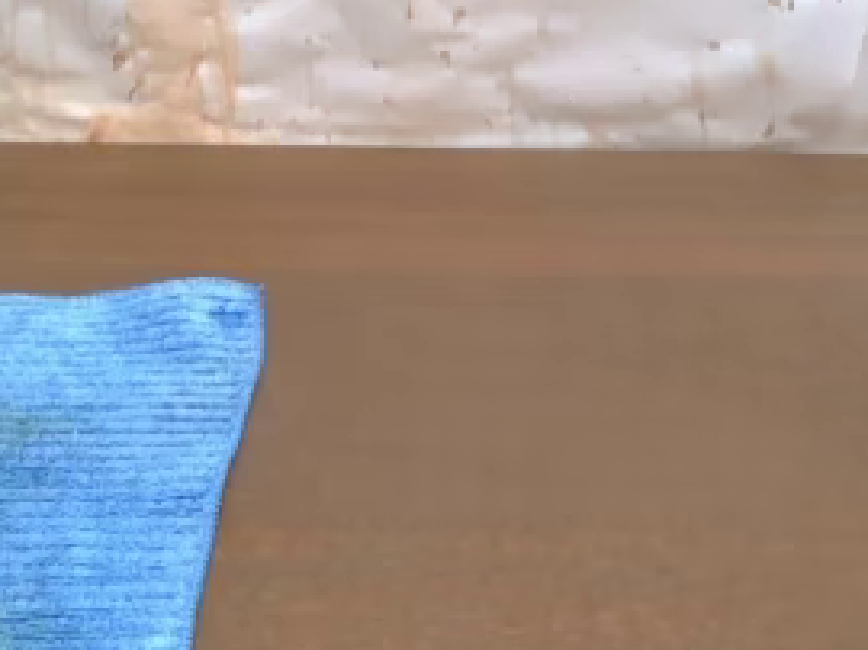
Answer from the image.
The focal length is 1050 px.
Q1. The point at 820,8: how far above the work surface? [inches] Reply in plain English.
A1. Its height is 3 inches.

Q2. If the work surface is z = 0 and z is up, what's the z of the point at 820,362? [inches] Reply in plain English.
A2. It's 0 inches up.

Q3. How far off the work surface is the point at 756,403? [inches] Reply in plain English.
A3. It's 0 inches up.

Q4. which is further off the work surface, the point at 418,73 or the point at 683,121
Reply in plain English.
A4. It's the point at 418,73.

